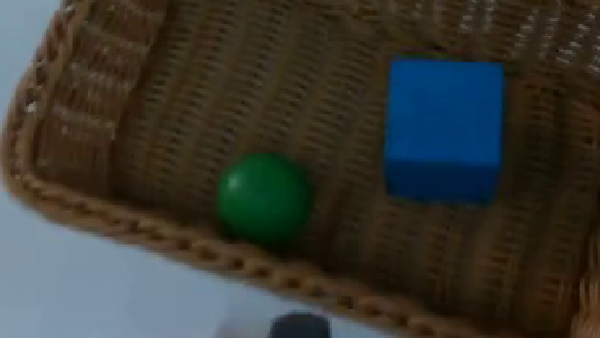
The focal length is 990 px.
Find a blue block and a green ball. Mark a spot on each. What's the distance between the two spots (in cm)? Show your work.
Blue block: at (443, 148), depth ≈ 42.4 cm
Green ball: at (265, 192), depth ≈ 43.7 cm
Offset in the image plane ≈ 7.9 cm
Depth offset = 43.7 − 42.4 = 1.3 cm
Straight-line distance = √(offset in the image plane² + depth offset²) = √(7.9² + 1.3²) = 8.0 cm
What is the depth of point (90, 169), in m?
0.476
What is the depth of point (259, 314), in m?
0.470
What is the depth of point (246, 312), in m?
0.471
